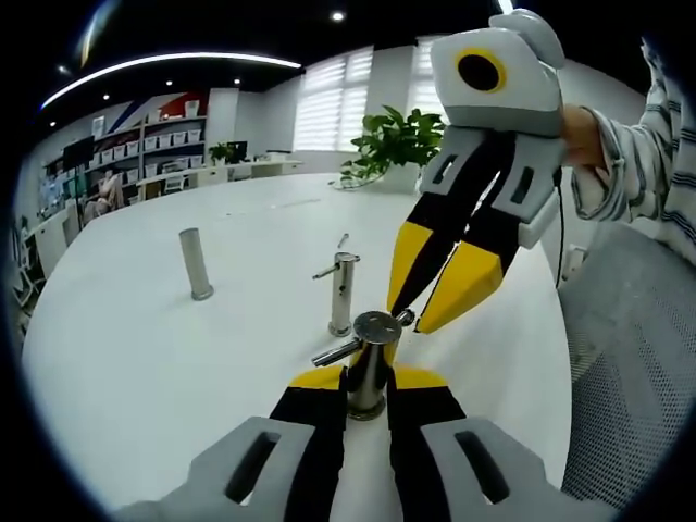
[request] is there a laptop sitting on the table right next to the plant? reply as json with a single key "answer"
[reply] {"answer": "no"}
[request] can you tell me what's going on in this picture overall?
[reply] it's an office-like room with a big white table, a leafy green plant and shelves of bins in the background. a few upright silver metal cylinders stand on the table, and two grippers with yellow and black tips are working at the nearest one. someone in a striped sleeve is at the right, by the upper gripper.
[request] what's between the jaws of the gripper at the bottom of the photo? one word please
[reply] cylinder
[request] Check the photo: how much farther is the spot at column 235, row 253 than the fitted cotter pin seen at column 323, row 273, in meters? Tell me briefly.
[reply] It's 0.130 metres farther away.
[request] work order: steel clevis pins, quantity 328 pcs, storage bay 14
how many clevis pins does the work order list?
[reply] the work order lists 328 pcs.
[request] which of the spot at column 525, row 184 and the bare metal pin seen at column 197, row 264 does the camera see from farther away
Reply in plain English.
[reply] The bare metal pin seen at column 197, row 264, by depth.
